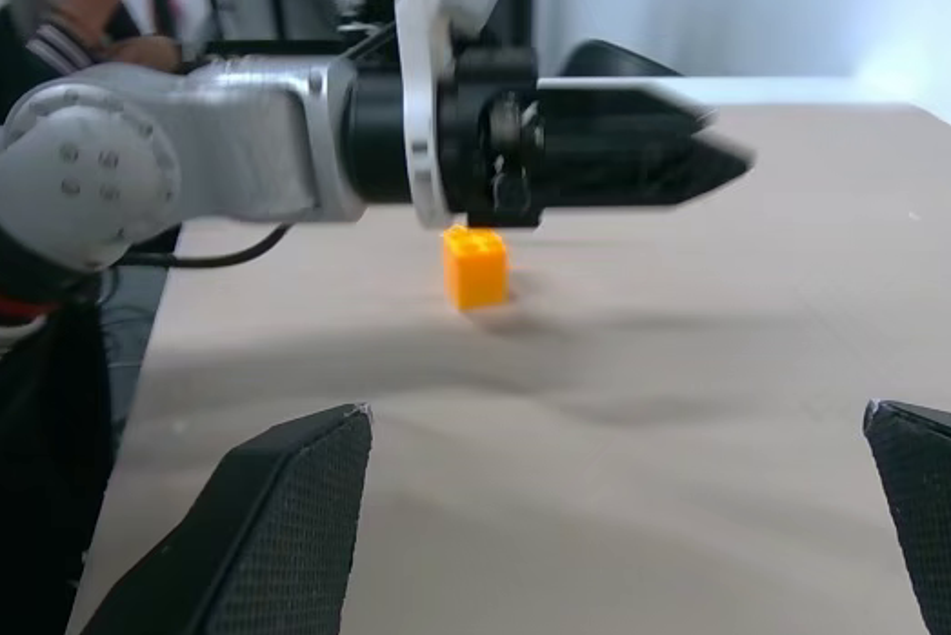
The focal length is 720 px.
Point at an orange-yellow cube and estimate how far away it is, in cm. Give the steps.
Pixel: (473, 268)
Endpoints: (445, 270), (510, 266)
Size in pixels = sqrt((510 - 445)**2 + (270 - 266)**2) = 65 px
Real size ~ 3.7 cm
Distance = focal length * real size / size in pixels = 720 * 3.7 / 65 = 41.0 cm
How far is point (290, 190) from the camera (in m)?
0.270
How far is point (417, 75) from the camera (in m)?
0.251
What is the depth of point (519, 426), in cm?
33.5
